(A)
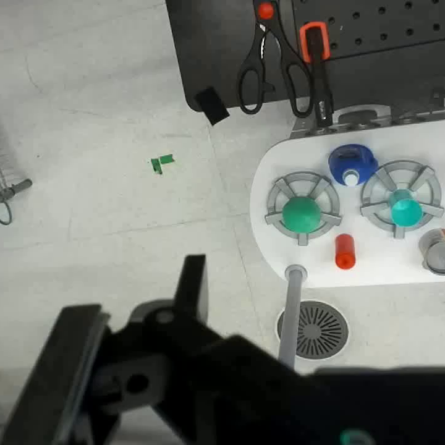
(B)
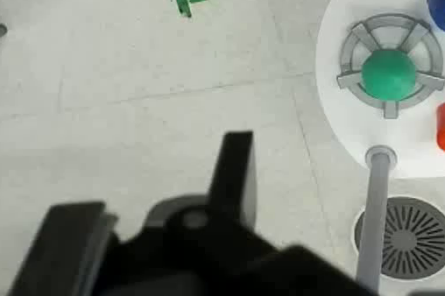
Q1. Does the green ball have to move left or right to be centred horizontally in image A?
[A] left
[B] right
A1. [A] left

